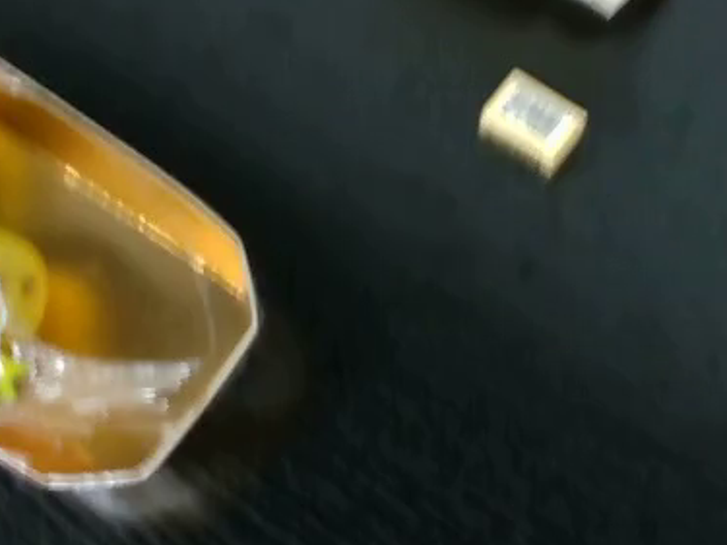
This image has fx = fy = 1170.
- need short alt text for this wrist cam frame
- Blurry view of a shiny amber angular container at the left and a small cream block at the upper right on a dark surface.
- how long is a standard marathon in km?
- A standard marathon is 42.195 km long.
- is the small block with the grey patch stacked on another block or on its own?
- on its own, not stacked
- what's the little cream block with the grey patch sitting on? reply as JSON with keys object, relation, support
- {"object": "small cream block", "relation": "on", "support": "dark surface"}
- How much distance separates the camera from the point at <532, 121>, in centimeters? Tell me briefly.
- Around 43.9 centimeters.
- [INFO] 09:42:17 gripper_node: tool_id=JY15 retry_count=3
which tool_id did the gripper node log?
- JY15
